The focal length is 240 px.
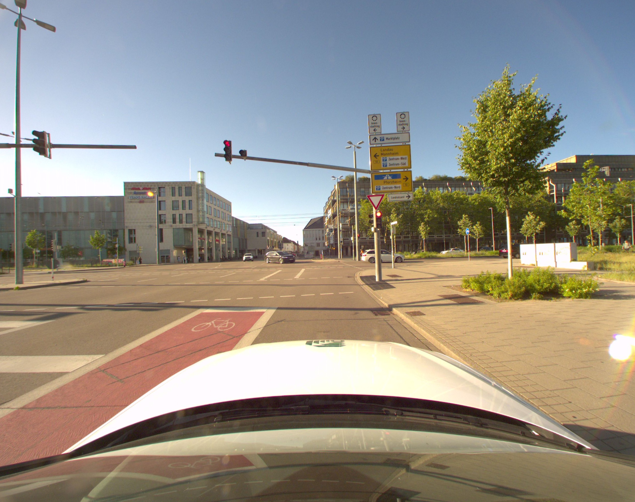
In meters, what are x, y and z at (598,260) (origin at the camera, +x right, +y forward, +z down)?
(16.41, 14.12, 0.63)

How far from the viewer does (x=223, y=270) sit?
69.4ft

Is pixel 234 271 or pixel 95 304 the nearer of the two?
pixel 95 304

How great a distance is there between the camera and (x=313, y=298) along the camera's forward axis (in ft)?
25.1

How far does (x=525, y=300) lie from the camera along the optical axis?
5.93 metres

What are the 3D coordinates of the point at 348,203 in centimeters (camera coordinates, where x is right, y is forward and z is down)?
(742, 6553, -1260)

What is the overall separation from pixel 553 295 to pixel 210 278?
15506mm

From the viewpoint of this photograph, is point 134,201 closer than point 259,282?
No

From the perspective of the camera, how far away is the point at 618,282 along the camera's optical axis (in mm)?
7614

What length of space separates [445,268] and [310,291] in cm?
1111

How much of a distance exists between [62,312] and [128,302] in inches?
56.5

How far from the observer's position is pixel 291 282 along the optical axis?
37.4 feet

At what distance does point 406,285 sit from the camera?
9439mm

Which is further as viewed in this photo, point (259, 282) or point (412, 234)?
point (412, 234)

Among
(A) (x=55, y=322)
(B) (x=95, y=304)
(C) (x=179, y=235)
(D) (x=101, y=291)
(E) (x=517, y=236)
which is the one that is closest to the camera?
(A) (x=55, y=322)

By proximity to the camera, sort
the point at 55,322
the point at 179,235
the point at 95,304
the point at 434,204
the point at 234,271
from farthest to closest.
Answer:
the point at 179,235
the point at 434,204
the point at 234,271
the point at 95,304
the point at 55,322

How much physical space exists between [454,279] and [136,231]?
73.0 metres

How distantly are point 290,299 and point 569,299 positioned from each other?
23.8 ft

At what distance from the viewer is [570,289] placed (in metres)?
5.93

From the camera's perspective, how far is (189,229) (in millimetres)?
64501

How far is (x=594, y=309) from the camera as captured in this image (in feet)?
15.7

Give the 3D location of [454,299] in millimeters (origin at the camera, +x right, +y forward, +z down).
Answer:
(3616, 6508, 1337)

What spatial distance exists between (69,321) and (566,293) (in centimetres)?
1191
